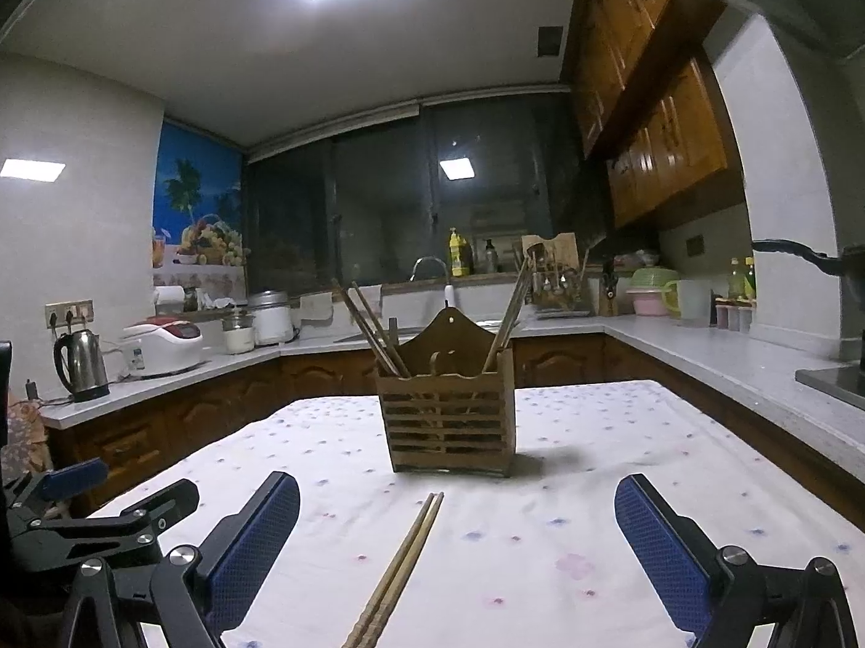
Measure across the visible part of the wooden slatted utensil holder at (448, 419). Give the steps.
True size: about 19.2 cm
Edges: (446, 308), (446, 469)
Size in pixels = 469 - 308 = 161 px
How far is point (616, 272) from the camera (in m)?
1.669
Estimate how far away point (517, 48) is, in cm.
148.5
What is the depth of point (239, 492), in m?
0.384
